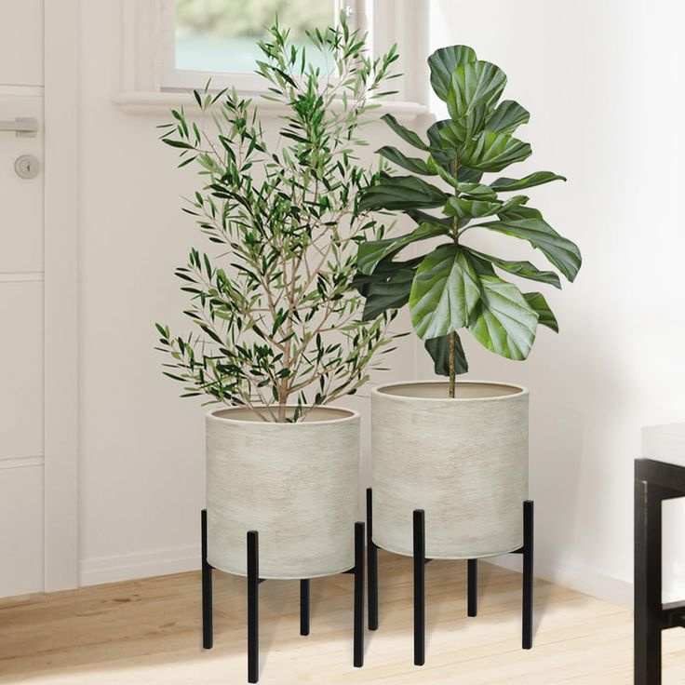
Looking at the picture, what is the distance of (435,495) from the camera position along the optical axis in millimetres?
2062

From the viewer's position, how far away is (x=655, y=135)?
7.57 feet

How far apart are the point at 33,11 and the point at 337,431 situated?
3.92 feet

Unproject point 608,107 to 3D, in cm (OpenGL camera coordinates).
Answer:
(58, 51, -242)

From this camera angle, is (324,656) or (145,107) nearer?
(324,656)

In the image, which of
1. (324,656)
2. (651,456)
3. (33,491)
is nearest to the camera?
(651,456)

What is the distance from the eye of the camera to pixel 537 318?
1.95m

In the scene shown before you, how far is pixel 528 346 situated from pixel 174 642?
89 cm

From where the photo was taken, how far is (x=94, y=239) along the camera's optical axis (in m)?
2.55

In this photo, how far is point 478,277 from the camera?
2.01 metres

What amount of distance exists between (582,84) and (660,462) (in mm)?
1245

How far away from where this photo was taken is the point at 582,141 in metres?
2.49

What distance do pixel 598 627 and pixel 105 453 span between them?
1163mm

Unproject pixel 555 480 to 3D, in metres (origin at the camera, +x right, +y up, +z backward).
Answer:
(0.50, -0.32, -2.60)

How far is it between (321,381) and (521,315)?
1.51ft

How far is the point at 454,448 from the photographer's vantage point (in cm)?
204

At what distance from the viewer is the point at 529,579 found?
2156 millimetres

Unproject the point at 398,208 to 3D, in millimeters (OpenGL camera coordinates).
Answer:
(106, 253, -2102)

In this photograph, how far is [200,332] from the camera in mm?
2670

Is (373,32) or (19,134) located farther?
(373,32)

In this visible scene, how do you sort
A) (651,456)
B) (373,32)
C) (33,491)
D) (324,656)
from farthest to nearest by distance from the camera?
1. (373,32)
2. (33,491)
3. (324,656)
4. (651,456)

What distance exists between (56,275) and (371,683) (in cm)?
115

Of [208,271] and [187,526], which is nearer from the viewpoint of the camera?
[208,271]
